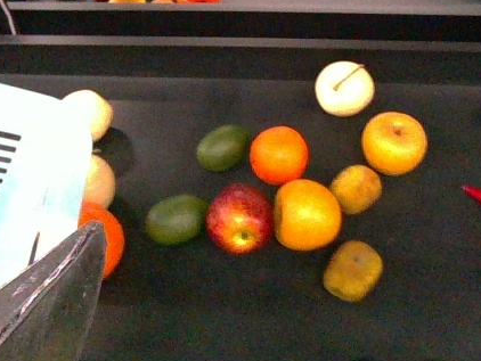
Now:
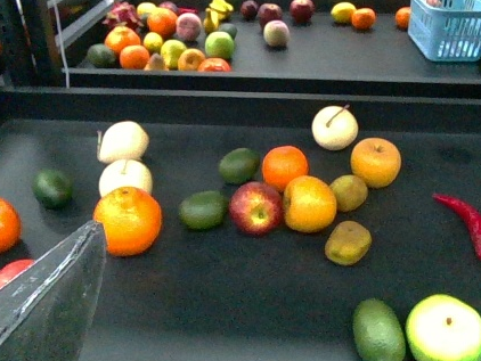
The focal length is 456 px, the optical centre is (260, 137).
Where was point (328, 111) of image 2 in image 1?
[338, 68]
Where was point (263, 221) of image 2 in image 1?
[248, 242]
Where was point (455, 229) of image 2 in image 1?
out of view
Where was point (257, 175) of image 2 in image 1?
[245, 158]
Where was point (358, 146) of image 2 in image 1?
[372, 123]
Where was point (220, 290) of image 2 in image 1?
[194, 337]
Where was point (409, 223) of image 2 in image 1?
[431, 232]
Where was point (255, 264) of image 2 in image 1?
[238, 297]
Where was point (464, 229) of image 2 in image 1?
out of view
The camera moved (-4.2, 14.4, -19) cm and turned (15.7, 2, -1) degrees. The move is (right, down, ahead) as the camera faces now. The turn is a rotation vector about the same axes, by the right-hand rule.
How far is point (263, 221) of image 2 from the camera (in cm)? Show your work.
Match in image 1: (248, 242)
Lens distortion: small
Without the rotation = (248, 242) rotated by (-15.7, -2, 1) degrees = (227, 386)
Parallax in y = 386 - 221 = 165 px
Pixels from centre = 386 - 137 = 249 px
Depth = (focal length * move down - pixels from centre * move ahead) / parallax = (456 * 14.4 - 249 * (-19)) / 165 = (6566.4 - (-4731)) / 165 = 11297.4 / 165 = 68.5 cm
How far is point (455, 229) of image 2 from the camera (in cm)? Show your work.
Match in image 1: out of view, so can't triangulate
Depth: about 71.5 cm
